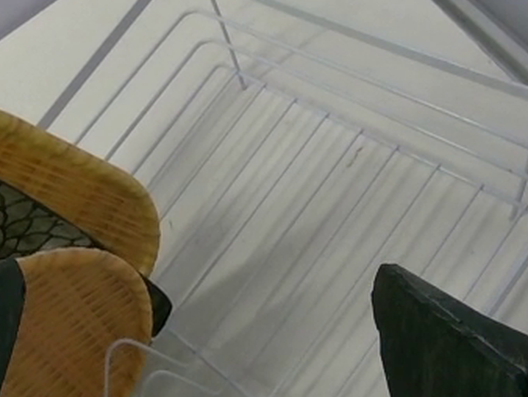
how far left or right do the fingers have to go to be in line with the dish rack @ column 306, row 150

Right by 0.071m.

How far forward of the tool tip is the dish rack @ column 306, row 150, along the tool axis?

0.245m.

